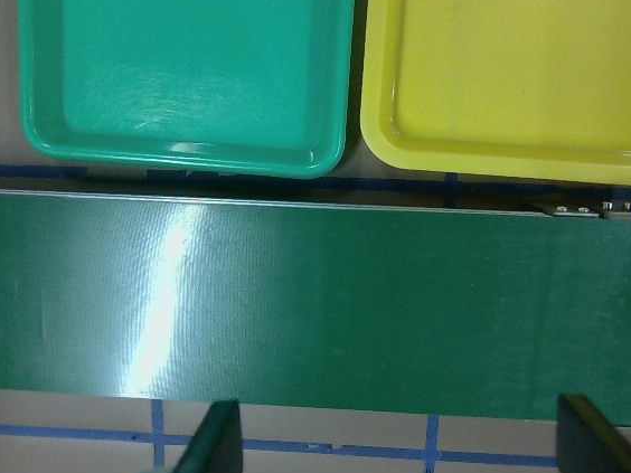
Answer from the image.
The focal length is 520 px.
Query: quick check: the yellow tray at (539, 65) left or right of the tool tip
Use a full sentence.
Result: With the gripper as reference, the yellow tray at (539, 65) sits to the right.
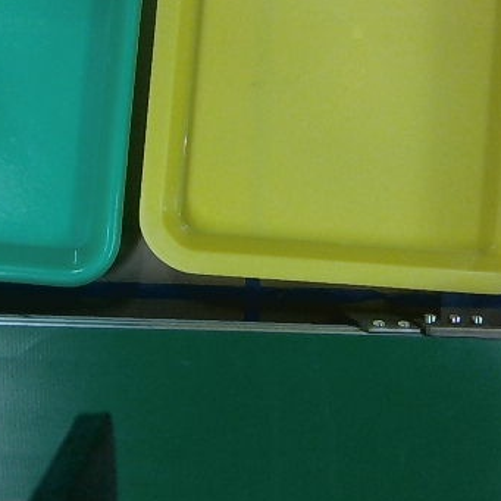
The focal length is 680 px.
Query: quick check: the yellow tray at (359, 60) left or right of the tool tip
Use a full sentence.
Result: With the gripper as reference, the yellow tray at (359, 60) sits to the right.
